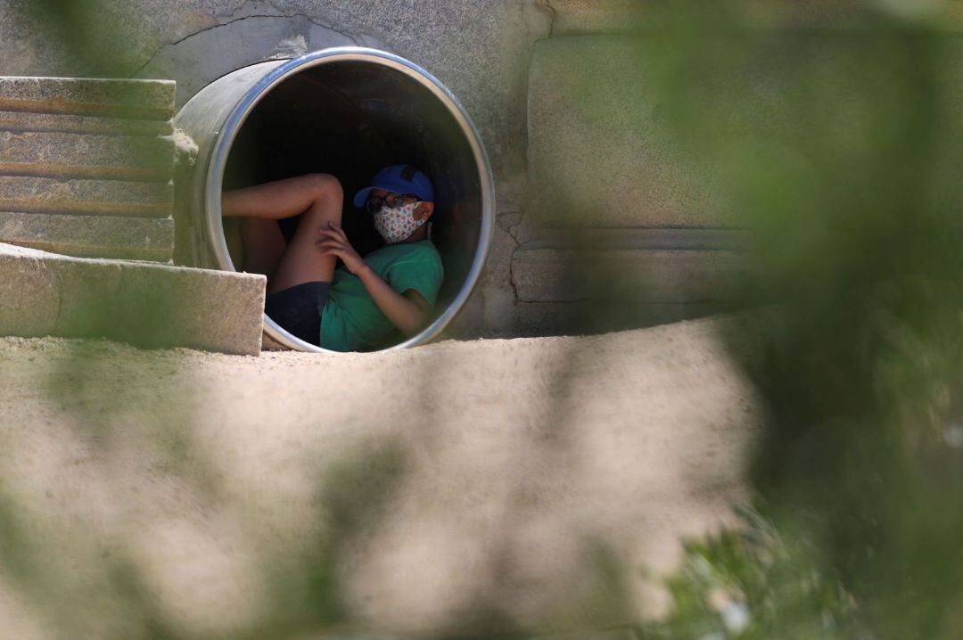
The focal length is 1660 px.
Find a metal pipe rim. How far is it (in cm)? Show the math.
Position in the image: (398, 67)
Opposite edges: (230, 116), (490, 242)
Apparent size = √((490 - 230)² + (242 - 116)²) = 289 px
True size ≈ 76.8 cm
Depth = focal length × true size / apparent size = 1660 × 76.8 / 289 = 441.1 cm
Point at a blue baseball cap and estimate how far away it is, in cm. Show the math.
Position in the image: (399, 184)
Opposite edges: (354, 194), (431, 181)
Apparent size = √((431 - 354)² + (194 - 181)²) = 78 px
True size ≈ 22.5 cm
Depth = focal length × true size / apparent size = 1660 × 22.5 / 78 = 478.8 cm
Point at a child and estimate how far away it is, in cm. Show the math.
Position in the image: (323, 242)
Opposite edges: (223, 213), (438, 288)
Apparent size = √((438 - 223)² + (288 - 213)²) = 228 px
True size ≈ 65.2 cm
Depth = focal length × true size / apparent size = 1660 × 65.2 / 228 = 474.7 cm
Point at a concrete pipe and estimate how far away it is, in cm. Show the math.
Position in the image: (345, 145)
Opposite edges: (175, 122), (492, 189)
Apparent size = √((492 - 175)² + (189 - 122)²) = 324 px
True size ≈ 94.4 cm
Depth = focal length × true size / apparent size = 1660 × 94.4 / 324 = 483.7 cm
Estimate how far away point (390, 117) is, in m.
5.01
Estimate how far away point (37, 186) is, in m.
4.17
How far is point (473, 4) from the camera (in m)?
5.10
